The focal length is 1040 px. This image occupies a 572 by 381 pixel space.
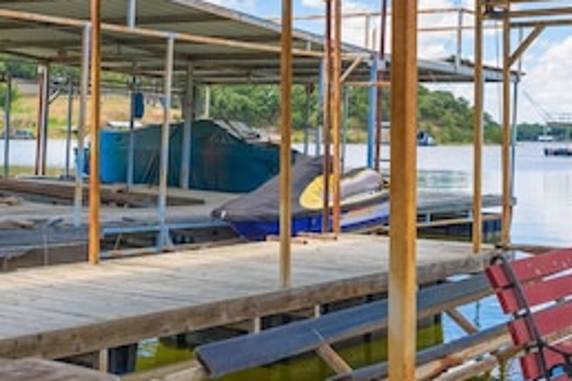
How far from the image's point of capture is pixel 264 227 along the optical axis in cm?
1236

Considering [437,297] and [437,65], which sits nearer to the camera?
[437,297]

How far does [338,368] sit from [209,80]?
551 inches

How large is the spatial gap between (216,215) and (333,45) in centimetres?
283

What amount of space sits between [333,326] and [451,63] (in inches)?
414

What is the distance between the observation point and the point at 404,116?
328 cm

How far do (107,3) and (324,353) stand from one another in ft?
23.6

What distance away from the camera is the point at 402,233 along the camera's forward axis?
3.34 m

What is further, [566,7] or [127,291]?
[566,7]

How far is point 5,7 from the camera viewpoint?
13.3m

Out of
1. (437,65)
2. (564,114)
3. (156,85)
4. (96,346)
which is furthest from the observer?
(564,114)

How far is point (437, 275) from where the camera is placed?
1033 cm

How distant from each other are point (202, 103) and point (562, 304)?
64.0 ft

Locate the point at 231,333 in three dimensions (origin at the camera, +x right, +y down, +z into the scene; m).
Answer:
(-0.52, 1.37, 10.33)

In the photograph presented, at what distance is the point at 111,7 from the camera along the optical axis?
13.7m

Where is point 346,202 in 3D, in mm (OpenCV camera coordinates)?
(780, 146, 13368)

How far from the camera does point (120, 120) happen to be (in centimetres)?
2275

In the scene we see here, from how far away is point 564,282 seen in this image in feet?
12.2

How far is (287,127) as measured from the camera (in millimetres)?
7696

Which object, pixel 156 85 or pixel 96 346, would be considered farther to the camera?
pixel 156 85

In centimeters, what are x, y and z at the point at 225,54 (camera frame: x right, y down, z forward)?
(-95, -213, 1623)

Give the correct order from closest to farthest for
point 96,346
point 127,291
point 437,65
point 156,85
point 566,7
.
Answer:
point 96,346, point 127,291, point 566,7, point 437,65, point 156,85

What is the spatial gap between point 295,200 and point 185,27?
349 centimetres
